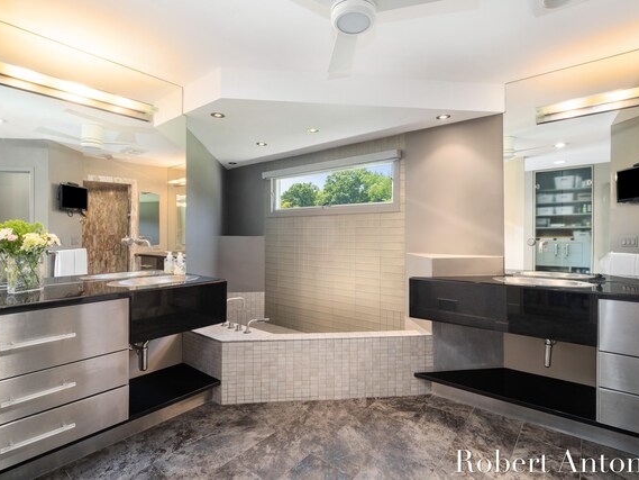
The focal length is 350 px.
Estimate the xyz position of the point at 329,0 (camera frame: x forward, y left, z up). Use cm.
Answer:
(147, -4, 101)

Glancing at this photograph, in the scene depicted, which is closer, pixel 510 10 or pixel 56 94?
pixel 510 10

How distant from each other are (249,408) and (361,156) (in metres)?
2.49

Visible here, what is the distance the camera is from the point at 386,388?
8.57 feet

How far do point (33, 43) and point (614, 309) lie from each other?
3.52m

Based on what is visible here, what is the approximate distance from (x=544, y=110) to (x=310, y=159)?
2.33 metres

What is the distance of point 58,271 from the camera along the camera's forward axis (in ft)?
7.22

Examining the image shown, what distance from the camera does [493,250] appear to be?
109 inches

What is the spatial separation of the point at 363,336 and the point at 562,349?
56.4 inches

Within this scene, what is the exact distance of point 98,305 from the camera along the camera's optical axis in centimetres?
182

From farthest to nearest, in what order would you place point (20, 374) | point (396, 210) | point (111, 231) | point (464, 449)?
point (396, 210) > point (111, 231) > point (464, 449) > point (20, 374)

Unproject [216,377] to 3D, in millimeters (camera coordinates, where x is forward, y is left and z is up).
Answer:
(2546, 747, -995)

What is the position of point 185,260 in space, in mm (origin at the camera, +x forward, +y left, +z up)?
(2927, 1109, -169)

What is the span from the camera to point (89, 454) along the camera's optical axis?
1949 millimetres

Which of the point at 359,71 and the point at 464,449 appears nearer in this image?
the point at 464,449

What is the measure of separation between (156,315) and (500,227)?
2.55 metres

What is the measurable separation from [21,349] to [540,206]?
3.21 m

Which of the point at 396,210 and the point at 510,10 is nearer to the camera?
the point at 510,10

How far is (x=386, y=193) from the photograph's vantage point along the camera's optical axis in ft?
11.5

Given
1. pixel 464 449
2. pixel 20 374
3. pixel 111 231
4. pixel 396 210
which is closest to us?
pixel 20 374

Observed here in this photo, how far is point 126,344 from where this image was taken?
1937mm

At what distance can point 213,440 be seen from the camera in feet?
6.83

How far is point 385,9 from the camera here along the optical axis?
1479 millimetres
